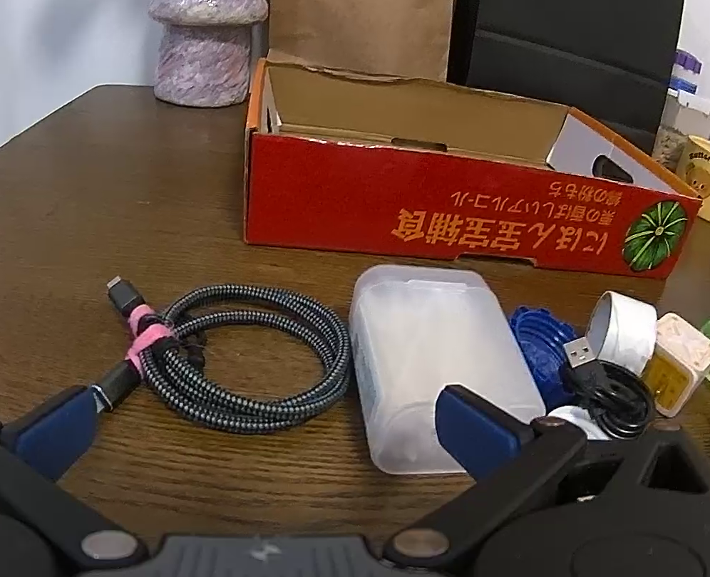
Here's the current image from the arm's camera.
**Question:** How far away from the viewer does the open red cardboard box located at [455, 218] sit?
**Answer:** About 0.310 metres.

**Question:** Depth check: is the white tape roll located at [623, 328] in front of the translucent white case located at [434, 360] from the camera's point of view?
**Answer:** No.

**Question:** I need to know: is the blue lid located at [541, 346] nearer the camera than point [668, 440] is?
**Answer:** No.

**Question:** Would point [105, 438] be farther from the viewpoint than point [361, 414]?
**Answer:** No.

**Question:** What is the depth value of point [80, 111]?
**Answer:** About 0.481 metres.

**Question:** Depth of point [6, 322] from the viewer?
**Answer:** About 0.213 metres.

**Question:** Estimate depth: point [287, 439].
**Answer:** About 0.194 metres.

